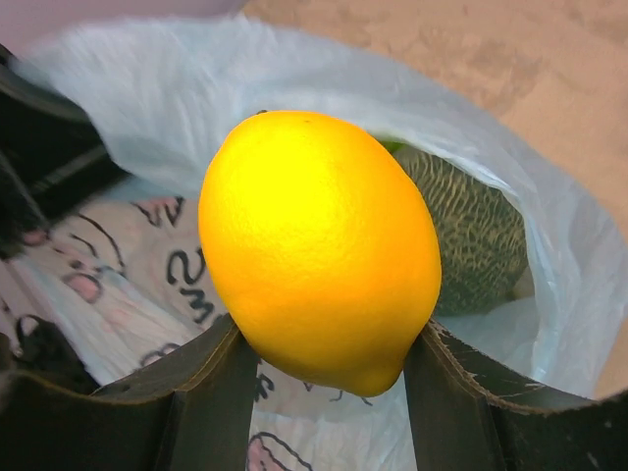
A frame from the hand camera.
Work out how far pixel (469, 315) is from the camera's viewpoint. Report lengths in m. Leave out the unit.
0.259
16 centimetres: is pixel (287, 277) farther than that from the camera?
no
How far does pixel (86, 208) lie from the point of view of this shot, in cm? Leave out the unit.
23.1
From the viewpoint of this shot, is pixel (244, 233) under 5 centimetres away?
no
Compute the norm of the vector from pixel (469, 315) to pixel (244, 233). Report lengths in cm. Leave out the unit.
20.5
